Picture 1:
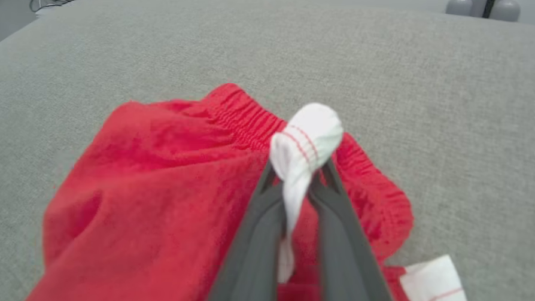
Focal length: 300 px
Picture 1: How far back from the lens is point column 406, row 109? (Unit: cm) 16.4 cm
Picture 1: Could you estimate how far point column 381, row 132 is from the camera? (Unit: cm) 15.8 cm
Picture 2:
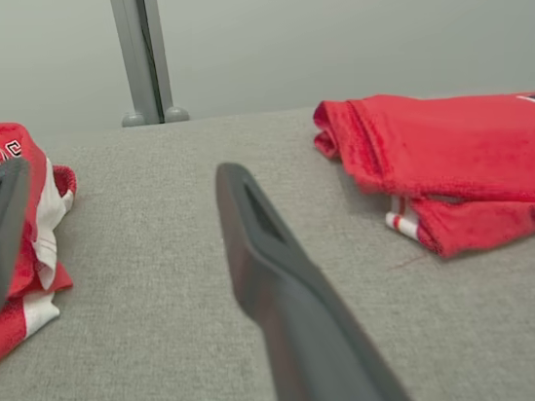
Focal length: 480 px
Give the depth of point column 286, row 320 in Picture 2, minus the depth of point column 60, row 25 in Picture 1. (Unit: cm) -31.5 cm
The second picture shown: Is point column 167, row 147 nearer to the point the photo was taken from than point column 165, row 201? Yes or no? no
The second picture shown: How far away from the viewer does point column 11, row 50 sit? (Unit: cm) 64.1 cm
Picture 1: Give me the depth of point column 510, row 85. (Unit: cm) 15.9 cm
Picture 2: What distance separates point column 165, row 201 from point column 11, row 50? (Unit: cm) 49.9 cm
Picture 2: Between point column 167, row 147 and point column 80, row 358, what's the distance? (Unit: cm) 21.2 cm
